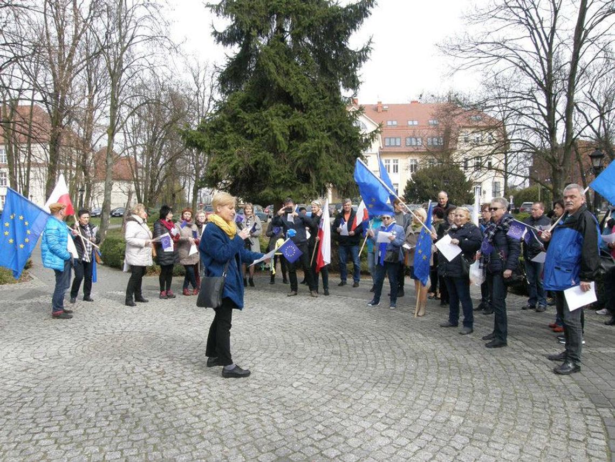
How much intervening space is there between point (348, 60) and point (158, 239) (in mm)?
10586

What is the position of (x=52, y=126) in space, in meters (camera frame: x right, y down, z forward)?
(-7.59, -3.11, 13.74)

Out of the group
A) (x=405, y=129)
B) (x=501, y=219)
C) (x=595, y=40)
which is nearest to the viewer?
(x=501, y=219)

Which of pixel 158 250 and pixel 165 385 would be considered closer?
pixel 165 385

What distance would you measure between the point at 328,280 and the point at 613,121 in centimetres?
1825

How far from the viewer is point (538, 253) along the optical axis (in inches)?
315

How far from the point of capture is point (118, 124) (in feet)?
82.7

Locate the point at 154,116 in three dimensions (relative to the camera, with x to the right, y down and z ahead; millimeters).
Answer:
(-9183, -6810, 27625)

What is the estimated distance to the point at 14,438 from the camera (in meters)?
3.56

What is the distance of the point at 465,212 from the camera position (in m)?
6.62

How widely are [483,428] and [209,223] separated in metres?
3.12

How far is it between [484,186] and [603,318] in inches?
2385

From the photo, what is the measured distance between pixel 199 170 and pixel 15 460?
27.0 m

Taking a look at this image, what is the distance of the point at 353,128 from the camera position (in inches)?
643

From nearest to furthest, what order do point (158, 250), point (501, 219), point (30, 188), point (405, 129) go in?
1. point (501, 219)
2. point (158, 250)
3. point (30, 188)
4. point (405, 129)

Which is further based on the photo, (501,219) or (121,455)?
(501,219)

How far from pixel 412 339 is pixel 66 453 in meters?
4.37

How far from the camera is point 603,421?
12.6ft

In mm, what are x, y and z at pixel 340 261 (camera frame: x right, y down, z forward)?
(806, 734, 11219)

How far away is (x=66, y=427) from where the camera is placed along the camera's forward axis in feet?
12.3

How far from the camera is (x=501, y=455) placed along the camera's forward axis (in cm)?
331

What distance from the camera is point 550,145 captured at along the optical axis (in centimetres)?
1967

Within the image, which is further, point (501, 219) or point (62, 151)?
point (62, 151)
